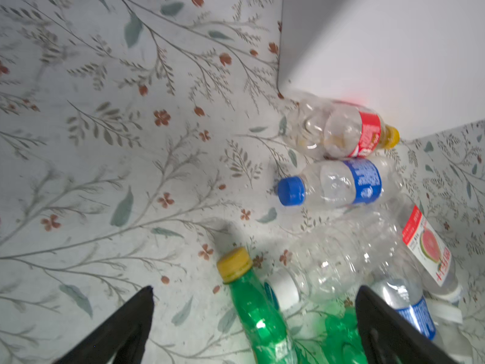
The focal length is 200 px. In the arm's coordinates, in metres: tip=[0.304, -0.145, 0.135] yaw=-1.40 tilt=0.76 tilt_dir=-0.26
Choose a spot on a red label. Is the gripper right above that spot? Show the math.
Red label: at (371, 122)
Going straight down, the gripper lands at: (206, 262)
Offset right in the picture ≈ 0.171 m
Offset up in the picture ≈ 0.142 m
Picture right, in the arm's axes = (cos(yaw), sin(yaw)) = (cos(-1.40), sin(-1.40)) = (0.170, -0.985)
Picture up, in the arm's axes = (-sin(yaw), cos(yaw)) = (0.985, 0.170)
Move = offset right × picture right + offset up × picture up = 0.171 × (0.170, -0.985) + 0.142 × (0.985, 0.170) = (0.169, -0.144) m
New position = tip + move = (0.304, -0.145) + (0.169, -0.144) = (0.473, -0.289) m
Distance to move = √(0.169² + (-0.144)²) = 0.222 m
Lined up (within 0.02 m)? 0.222 ≥ 0.02, so no
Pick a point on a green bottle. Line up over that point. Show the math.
Green bottle: at (262, 320)
Going straight down, the gripper lands at: (206, 262)
Offset right in the picture ≈ 0.036 m
Offset up in the picture ≈ -0.036 m
Picture right, in the arm's axes = (cos(yaw), sin(yaw)) = (cos(-1.40), sin(-1.40)) = (0.170, -0.985)
Picture up, in the arm's axes = (-sin(yaw), cos(yaw)) = (0.985, 0.170)
Move = offset right × picture right + offset up × picture up = 0.036 × (0.170, -0.985) + (-0.036) × (0.985, 0.170) = (-0.029, -0.042) m
New position = tip + move = (0.304, -0.145) + (-0.029, -0.042) = (0.275, -0.187) m
Distance to move = √((-0.029)² + (-0.042)²) = 0.051 m
Lined up already (within 0.02 m)? 0.051 ≥ 0.02, so no
